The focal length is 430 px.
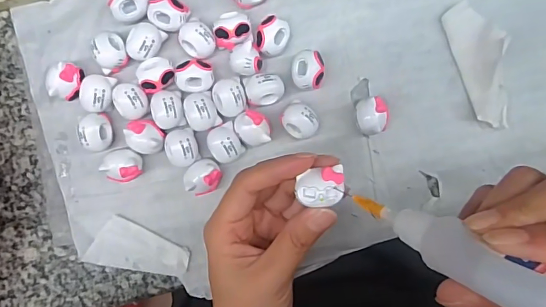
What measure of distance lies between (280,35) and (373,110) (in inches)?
3.09

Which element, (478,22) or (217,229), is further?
(478,22)

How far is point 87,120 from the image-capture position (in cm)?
28.3

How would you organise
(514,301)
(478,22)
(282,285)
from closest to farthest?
1. (514,301)
2. (282,285)
3. (478,22)

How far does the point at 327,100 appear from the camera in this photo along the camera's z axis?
0.303 m

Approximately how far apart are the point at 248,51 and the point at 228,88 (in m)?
0.027

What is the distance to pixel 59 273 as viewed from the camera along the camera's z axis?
31.0cm

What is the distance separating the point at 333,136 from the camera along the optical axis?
1.000 ft

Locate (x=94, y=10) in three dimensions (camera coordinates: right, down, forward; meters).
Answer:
(-0.123, -0.098, 0.298)

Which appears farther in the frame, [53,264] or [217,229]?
[53,264]

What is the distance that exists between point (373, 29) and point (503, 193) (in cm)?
16.3

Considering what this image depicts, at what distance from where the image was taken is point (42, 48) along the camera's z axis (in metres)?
0.294

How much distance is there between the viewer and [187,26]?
0.282 m

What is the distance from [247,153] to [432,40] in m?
0.150

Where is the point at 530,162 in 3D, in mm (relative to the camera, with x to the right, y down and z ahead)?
(180, 6, 304)

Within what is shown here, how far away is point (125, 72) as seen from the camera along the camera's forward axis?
0.975ft

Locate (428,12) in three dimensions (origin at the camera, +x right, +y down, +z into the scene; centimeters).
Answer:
(10.8, -9.8, 30.3)

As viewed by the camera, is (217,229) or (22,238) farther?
(22,238)

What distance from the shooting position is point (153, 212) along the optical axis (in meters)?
0.305

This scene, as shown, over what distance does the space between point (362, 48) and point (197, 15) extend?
11.6 cm

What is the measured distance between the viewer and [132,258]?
0.302 metres

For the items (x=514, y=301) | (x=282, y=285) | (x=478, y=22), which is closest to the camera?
(x=514, y=301)

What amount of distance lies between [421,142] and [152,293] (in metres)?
0.219
